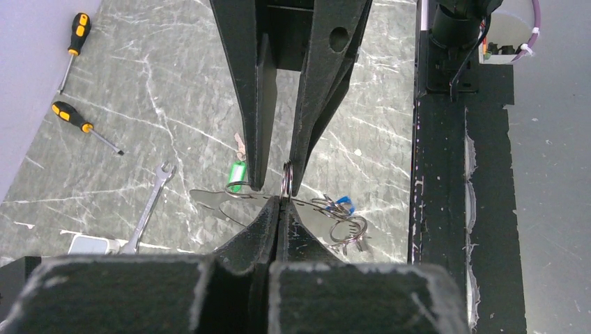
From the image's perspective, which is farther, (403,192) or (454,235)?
(403,192)

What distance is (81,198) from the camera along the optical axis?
0.511 m

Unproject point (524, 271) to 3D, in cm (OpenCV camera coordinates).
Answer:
(25.7, 11.5, 33.3)

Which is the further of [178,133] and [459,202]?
[178,133]

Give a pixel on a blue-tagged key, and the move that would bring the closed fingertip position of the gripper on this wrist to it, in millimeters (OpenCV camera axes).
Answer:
(343, 204), offset (72, 31, 257)

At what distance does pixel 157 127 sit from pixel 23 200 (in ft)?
0.922

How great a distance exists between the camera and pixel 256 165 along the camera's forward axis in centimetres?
15.0

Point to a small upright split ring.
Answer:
[286, 182]

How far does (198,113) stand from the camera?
0.521 metres

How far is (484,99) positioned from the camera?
0.412 meters

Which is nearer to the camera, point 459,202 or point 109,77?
point 459,202

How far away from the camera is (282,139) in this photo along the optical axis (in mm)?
465

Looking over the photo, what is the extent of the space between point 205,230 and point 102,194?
0.690 feet

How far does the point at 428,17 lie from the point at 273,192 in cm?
37.7

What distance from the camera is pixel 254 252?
0.272 ft

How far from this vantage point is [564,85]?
1.298 feet

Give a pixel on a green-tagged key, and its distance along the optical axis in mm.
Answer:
(238, 172), 457 mm

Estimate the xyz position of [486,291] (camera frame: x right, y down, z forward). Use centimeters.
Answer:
(21.5, 13.8, 33.4)

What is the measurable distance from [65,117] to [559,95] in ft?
2.610

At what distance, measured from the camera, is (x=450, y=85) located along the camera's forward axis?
424 mm
